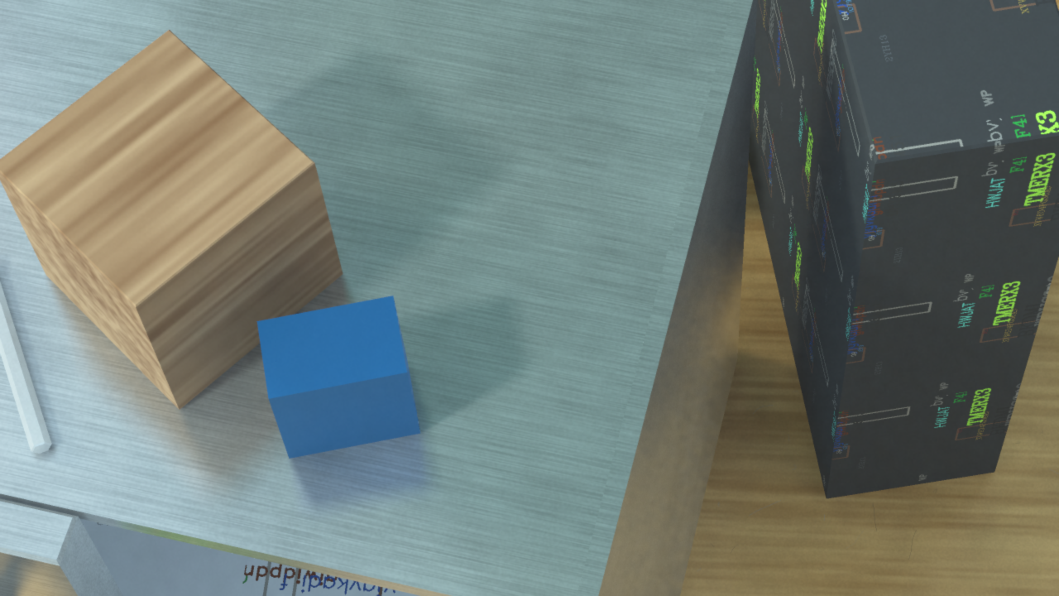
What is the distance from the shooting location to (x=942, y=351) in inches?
29.62

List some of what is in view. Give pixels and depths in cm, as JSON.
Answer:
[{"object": "block", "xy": [338, 377], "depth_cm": 57.2}]

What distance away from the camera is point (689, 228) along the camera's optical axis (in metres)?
0.626

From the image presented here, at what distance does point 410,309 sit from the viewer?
62.0cm

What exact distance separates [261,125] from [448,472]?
0.100 m

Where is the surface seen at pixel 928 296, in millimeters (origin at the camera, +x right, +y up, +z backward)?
(123, 0, -717)

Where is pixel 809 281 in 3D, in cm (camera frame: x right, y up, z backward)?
(9.7, 0.6, -80.2)

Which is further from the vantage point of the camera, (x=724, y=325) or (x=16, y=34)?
(x=724, y=325)

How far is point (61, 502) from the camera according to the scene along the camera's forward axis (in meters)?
0.598

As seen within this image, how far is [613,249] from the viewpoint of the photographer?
2.051 feet

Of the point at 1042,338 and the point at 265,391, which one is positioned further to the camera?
the point at 1042,338

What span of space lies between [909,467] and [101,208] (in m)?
0.363

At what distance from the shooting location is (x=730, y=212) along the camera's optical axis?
0.727m

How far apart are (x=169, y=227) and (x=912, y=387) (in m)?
0.301

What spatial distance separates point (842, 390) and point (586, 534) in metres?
0.203

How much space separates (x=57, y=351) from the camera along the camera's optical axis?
2.032 ft

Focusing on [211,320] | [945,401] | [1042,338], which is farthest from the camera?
[1042,338]

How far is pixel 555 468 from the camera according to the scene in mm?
595
